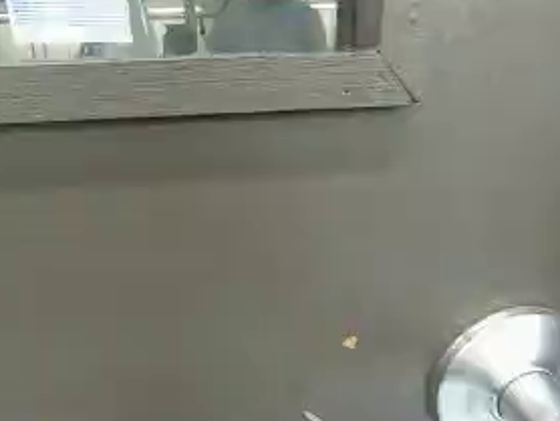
(1) How far does the camera sit from the spot at (144, 389)? [inches] Answer in JSON.
Solution: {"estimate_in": 9.5}
(2) Could you figure out which of the spot at (371, 29) and the spot at (430, 405) is farther away? Answer in JSON.
Solution: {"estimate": "spot at (430, 405)"}
(3) Please determine how far apart the spot at (5, 331) and the spot at (430, 405) are. [inches] Answer in JSON.
Solution: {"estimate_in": 9.5}
(4) Find the distance between the spot at (25, 363) and the camera. [inches] Answer in JSON.
Solution: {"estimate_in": 9.0}
(5) What distance is the spot at (140, 17) from the camera at? [inches] Answer in JSON.
Solution: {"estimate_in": 9.1}
(6) How far away does the spot at (5, 331) sit from the point where this was shot? [inches] Answer in JSON.
Solution: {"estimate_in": 8.8}
